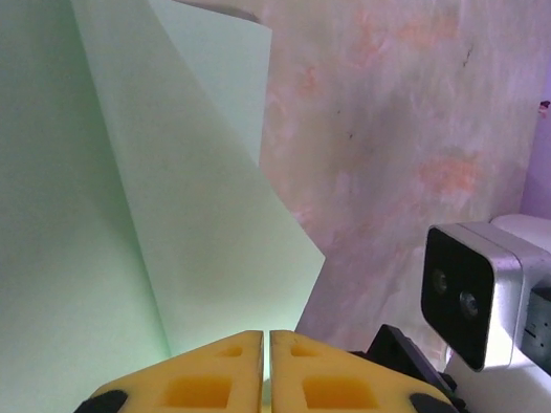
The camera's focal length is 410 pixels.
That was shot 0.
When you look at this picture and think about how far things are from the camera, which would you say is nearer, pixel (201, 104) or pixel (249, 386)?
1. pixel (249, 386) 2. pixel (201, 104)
1

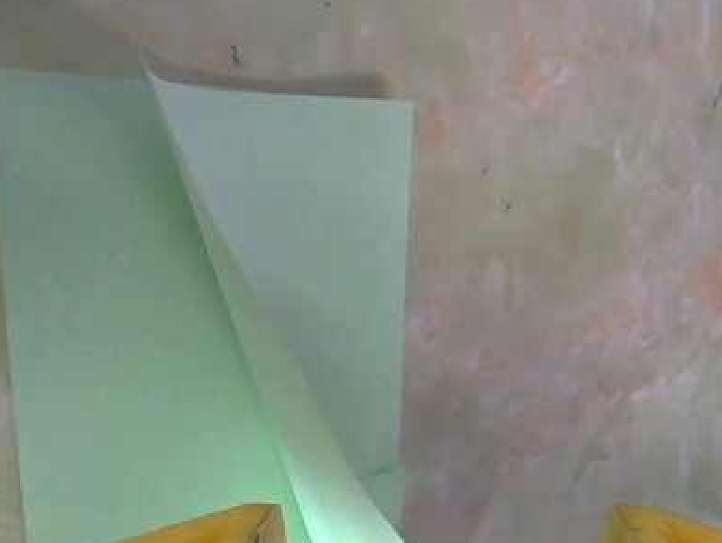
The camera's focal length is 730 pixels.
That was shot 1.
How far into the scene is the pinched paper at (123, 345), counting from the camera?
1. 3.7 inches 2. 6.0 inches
2

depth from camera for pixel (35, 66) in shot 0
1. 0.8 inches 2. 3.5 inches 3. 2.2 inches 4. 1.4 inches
2

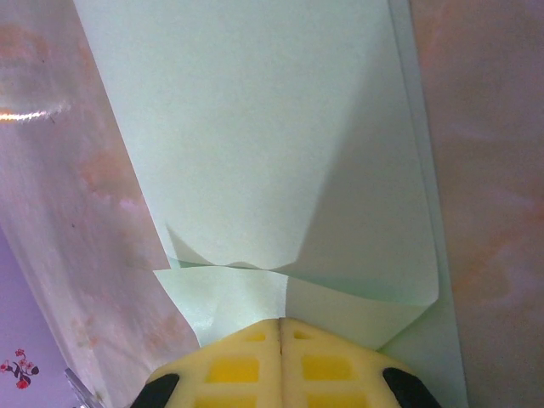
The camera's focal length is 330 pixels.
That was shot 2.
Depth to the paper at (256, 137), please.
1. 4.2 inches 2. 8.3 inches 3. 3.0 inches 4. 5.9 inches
3

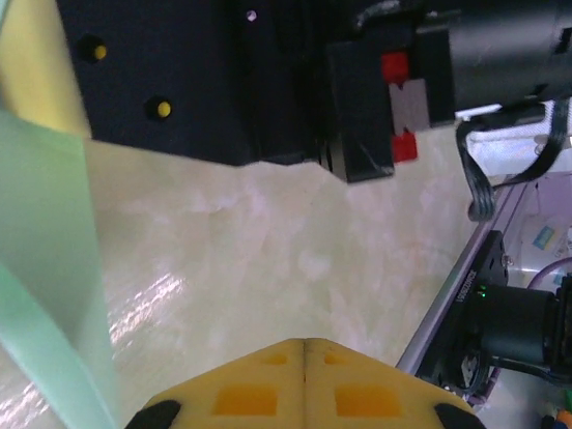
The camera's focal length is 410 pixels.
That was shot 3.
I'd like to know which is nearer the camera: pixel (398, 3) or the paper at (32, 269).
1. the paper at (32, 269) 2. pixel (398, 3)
2

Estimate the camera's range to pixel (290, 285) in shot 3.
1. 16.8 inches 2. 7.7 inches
2

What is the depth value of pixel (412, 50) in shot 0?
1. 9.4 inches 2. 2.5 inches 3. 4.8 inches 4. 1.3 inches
1

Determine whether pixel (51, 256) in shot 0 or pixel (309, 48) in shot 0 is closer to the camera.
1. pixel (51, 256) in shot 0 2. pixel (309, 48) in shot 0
1

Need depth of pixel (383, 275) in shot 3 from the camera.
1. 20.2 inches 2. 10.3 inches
2

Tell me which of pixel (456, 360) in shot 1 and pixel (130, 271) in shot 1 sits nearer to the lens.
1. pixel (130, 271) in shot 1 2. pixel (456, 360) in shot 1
1

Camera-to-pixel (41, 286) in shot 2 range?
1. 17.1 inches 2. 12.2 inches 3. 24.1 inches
1

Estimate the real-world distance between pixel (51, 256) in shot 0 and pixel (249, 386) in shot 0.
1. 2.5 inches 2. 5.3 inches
1

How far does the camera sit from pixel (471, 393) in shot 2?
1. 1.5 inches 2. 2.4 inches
2

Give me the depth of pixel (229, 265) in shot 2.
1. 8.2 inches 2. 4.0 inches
2

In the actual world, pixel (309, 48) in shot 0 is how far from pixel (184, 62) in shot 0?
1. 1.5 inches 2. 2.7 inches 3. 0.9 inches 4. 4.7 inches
2

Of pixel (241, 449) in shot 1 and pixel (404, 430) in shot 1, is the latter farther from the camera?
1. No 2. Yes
2

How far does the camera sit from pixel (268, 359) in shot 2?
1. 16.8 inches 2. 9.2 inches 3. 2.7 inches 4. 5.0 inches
3

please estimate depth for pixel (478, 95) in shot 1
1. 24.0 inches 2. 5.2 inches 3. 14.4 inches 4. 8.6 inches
4

